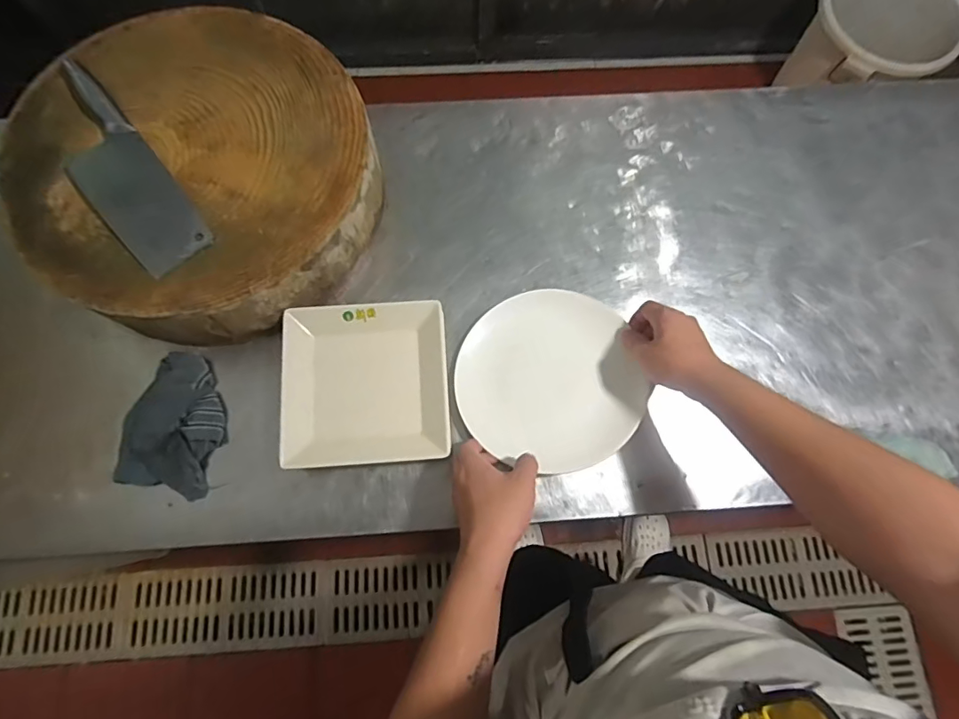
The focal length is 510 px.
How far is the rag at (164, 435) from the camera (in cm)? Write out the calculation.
Edges: (185, 351), (151, 486)
True span ≈ 16.8 cm
Span in the image = sqrt((185 - 151)^2 + (486 - 351)^2) = 139 px
Distance from the camera = focal length * true span / span in the image = 510 * 16.8 / 139 = 61.6 cm
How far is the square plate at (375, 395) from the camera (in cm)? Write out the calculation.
Edges: (280, 384), (448, 384)
True span ≈ 19.7 cm
Span in the image = 448 - 280 = 168 px
Distance from the camera = focal length * true span / span in the image = 510 * 19.7 / 168 = 59.8 cm
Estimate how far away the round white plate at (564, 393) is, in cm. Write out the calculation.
Edges: (454, 384), (651, 384)
True span ≈ 23.8 cm
Span in the image = 651 - 454 = 197 px
Distance from the camera = focal length * true span / span in the image = 510 * 23.8 / 197 = 61.6 cm
